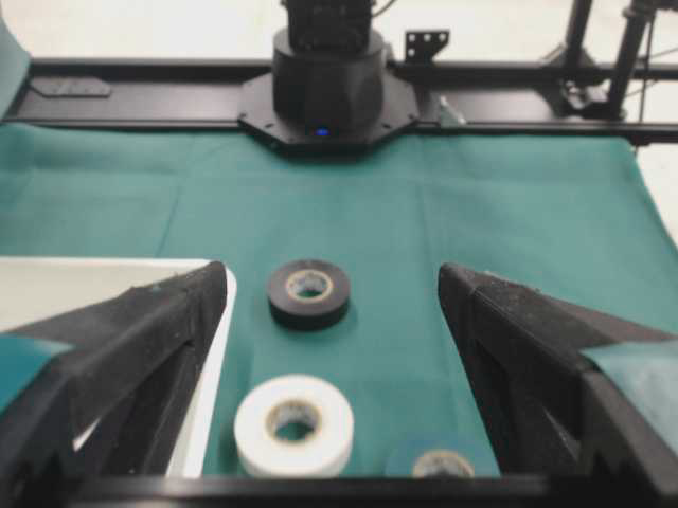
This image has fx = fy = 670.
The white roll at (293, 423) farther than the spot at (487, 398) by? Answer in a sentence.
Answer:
How much farther the white roll at (293, 423) is than the spot at (487, 398) from the camera: 12.7 inches.
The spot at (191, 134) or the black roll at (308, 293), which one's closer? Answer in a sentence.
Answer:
Between the black roll at (308, 293) and the spot at (191, 134), the one closer to the camera is the black roll at (308, 293).
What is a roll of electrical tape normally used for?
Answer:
Insulating and wrapping electrical wires.
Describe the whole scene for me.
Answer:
A table covered with a green cloth has a few rolls of tape on it, with a white surface at the left. Two dark gripper fingers reach in from the sides. At the back, a black device with a small blue light is mounted by a dark metal rail.
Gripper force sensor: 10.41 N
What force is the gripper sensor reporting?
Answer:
The gripper force sensor reads 10.41 N.
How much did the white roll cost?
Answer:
Can't tell from the photo.
